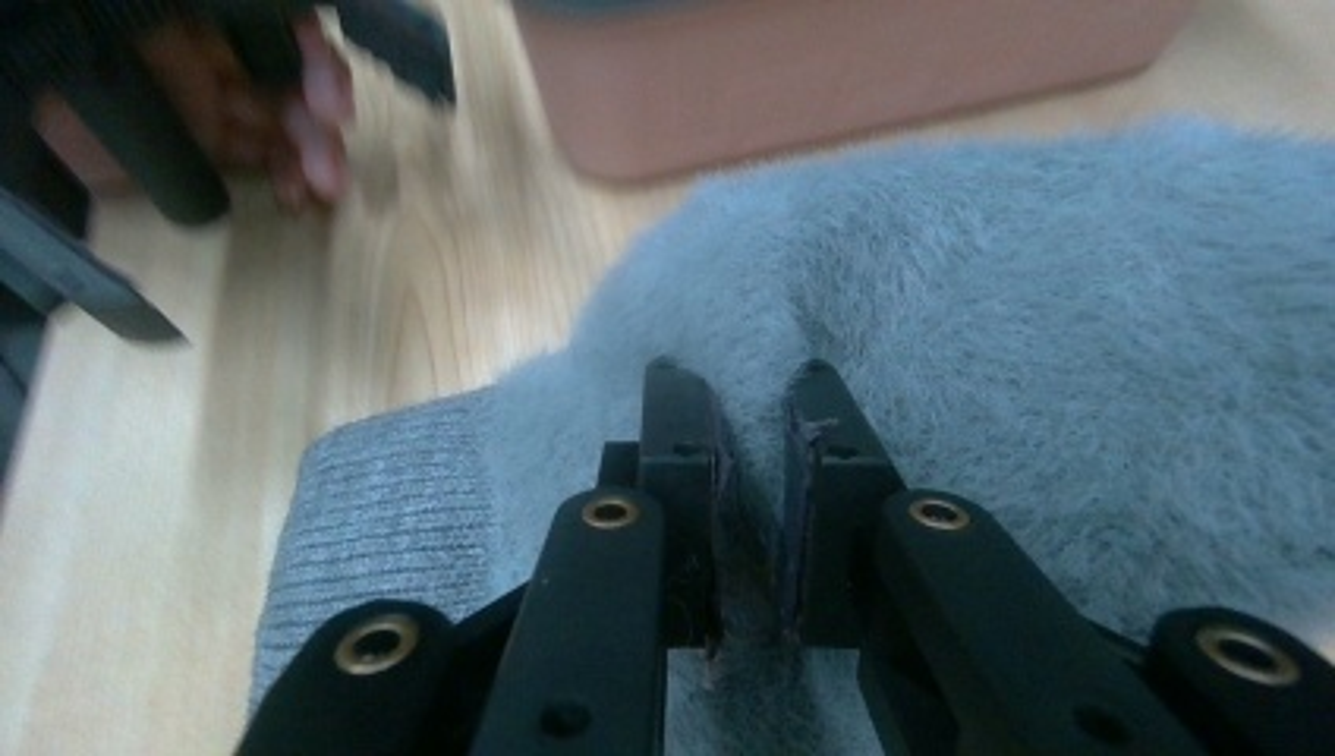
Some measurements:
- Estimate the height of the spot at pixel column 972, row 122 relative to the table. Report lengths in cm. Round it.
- About 0 centimetres
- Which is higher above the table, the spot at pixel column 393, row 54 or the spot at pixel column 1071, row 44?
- The spot at pixel column 393, row 54
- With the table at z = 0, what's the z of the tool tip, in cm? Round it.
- About 9 centimetres
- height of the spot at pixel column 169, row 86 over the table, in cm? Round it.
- About 5 centimetres
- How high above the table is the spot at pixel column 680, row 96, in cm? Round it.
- About 4 centimetres
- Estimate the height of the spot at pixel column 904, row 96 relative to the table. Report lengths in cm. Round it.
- About 2 centimetres
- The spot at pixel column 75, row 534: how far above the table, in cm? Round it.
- About 0 centimetres
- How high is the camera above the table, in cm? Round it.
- About 19 centimetres
